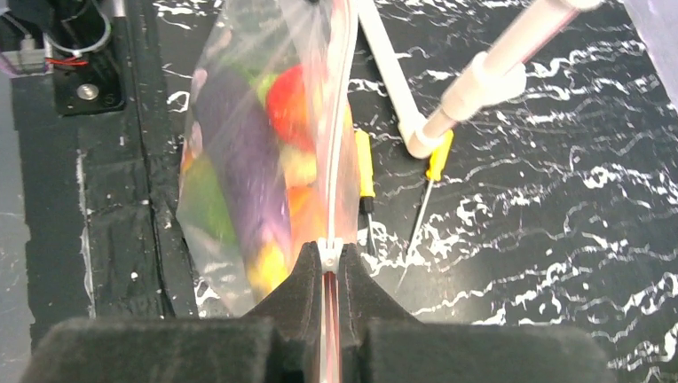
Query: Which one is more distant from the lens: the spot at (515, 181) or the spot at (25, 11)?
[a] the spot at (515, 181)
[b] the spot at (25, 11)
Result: a
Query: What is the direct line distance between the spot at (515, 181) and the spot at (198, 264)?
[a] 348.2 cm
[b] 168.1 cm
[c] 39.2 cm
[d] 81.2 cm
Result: c
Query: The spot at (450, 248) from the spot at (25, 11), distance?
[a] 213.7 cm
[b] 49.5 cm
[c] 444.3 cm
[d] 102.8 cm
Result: b
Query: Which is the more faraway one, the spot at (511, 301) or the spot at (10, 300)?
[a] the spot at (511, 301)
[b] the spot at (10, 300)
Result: a
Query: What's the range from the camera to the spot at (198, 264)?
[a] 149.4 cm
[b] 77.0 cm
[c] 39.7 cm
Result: c
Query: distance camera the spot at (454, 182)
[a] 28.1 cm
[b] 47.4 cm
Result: b
